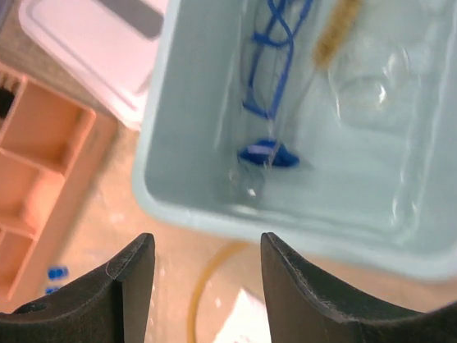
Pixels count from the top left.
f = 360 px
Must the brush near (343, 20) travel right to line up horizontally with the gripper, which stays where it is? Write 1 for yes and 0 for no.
0

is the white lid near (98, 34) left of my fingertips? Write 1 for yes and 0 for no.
1

